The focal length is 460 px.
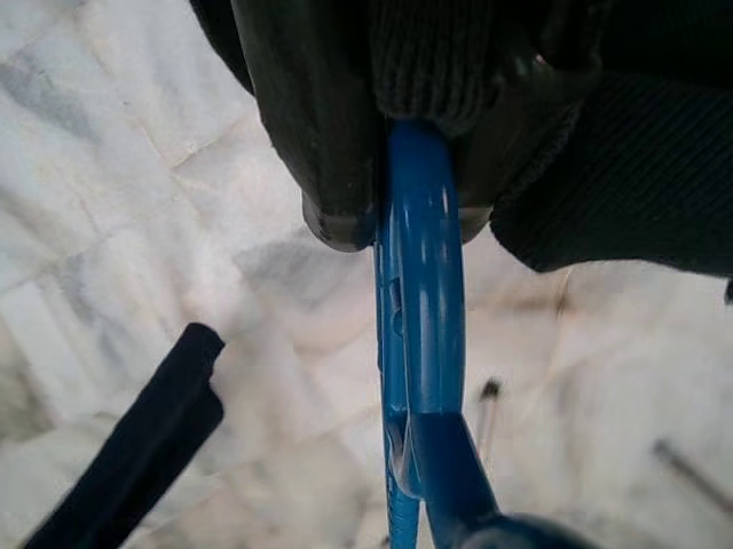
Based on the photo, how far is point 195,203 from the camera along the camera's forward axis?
2.693 ft

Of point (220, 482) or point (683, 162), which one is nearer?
point (683, 162)

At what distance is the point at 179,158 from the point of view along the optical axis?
0.799 metres

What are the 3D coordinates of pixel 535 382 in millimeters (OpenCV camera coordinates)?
(316, 190, 863)

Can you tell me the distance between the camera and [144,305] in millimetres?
890

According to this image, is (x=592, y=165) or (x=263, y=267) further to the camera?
(x=263, y=267)

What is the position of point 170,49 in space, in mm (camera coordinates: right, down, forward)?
(-326, -383, 745)

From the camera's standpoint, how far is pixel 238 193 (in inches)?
31.75

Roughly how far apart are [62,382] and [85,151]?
1.589 ft

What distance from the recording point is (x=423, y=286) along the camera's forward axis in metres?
0.065

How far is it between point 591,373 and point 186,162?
829 millimetres

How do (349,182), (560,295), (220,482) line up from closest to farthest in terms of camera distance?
(349,182), (560,295), (220,482)

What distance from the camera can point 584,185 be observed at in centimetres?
7.2

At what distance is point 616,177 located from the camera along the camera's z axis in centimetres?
7.2

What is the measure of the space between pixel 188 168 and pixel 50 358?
0.509 metres

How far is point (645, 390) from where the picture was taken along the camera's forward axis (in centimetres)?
84.6

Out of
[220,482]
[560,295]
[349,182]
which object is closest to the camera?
[349,182]

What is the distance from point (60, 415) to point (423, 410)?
3.780 feet

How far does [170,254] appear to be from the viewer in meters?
0.855

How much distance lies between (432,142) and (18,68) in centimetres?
100.5

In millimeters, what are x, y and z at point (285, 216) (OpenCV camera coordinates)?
(-146, -116, 809)

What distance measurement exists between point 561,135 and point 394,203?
2.7 cm
